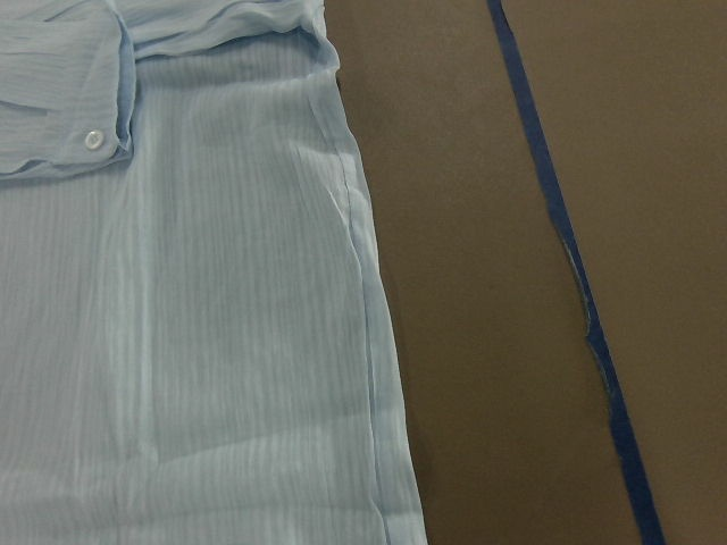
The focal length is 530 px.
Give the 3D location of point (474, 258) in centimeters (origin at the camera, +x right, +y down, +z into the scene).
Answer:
(5.7, -0.7, 27.4)

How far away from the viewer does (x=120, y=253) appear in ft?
0.972

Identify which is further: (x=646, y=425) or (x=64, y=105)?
(x=64, y=105)

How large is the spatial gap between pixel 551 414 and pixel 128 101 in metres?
0.297

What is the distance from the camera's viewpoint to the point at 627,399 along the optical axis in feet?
0.807

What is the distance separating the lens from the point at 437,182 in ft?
0.948

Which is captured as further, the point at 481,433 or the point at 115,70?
the point at 115,70

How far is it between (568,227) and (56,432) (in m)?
0.286

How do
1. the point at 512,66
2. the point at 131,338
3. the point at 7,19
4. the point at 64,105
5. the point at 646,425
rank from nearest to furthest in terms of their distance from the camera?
the point at 646,425, the point at 131,338, the point at 512,66, the point at 64,105, the point at 7,19

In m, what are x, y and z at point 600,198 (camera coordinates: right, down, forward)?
(0.124, -0.038, 0.276)

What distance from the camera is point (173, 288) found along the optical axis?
28.8 cm

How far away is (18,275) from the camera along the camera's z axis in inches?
11.83

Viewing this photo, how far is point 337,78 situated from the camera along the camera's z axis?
316mm

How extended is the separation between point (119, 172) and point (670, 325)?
311mm

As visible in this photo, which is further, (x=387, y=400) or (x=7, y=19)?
(x=7, y=19)

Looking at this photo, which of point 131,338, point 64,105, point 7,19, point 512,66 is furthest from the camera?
point 7,19

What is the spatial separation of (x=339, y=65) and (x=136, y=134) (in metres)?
0.129

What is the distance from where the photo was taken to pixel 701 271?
25.9 centimetres

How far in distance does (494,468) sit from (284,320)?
0.412 ft

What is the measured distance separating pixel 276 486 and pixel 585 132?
245 millimetres

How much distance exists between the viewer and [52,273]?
0.299m

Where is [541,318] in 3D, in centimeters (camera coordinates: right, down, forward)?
(8.8, 2.4, 26.1)

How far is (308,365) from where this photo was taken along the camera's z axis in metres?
0.266
